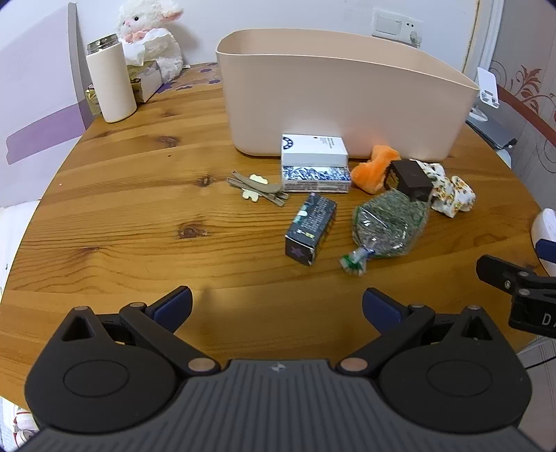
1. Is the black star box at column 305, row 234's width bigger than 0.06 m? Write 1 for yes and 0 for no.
0
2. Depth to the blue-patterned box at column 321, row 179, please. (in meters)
around 0.232 m
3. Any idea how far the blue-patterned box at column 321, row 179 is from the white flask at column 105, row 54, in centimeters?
around 38.2 cm
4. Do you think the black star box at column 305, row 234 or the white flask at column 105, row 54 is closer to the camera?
the black star box
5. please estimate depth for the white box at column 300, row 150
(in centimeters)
around 22.8 cm
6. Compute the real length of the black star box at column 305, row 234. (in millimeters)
around 56 mm
